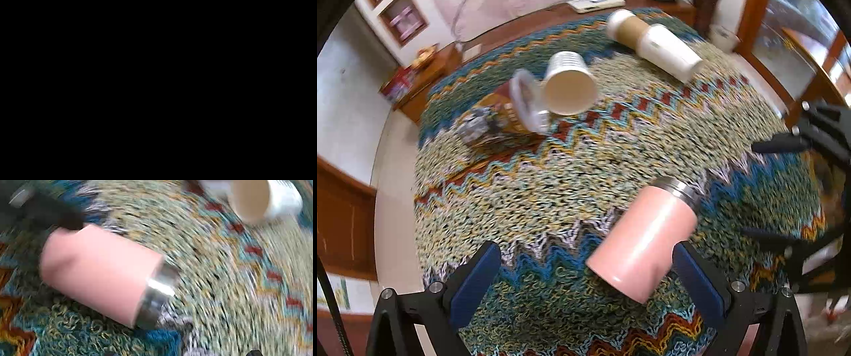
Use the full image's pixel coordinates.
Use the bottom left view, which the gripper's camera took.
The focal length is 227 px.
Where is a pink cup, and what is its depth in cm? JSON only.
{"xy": [104, 275], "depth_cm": 14.8}
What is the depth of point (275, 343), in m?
0.215
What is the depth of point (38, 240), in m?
0.206
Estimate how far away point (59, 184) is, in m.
0.247
